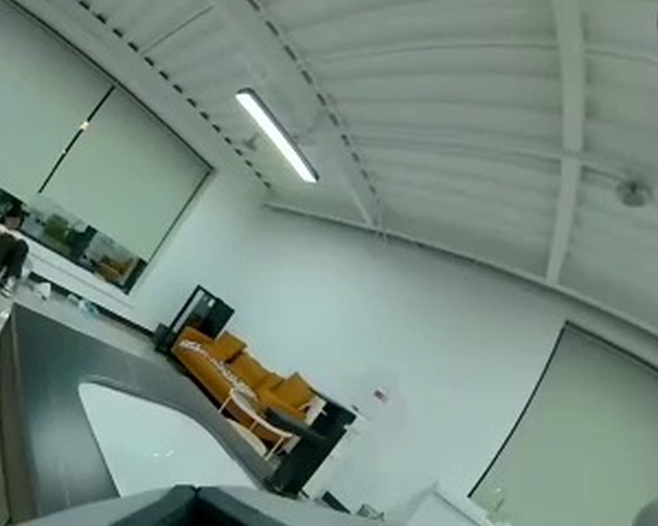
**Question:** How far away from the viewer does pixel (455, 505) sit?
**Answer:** 6.8 feet

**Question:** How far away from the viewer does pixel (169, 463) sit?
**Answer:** 1.4 feet

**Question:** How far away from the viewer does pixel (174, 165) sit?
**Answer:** 13.8 feet

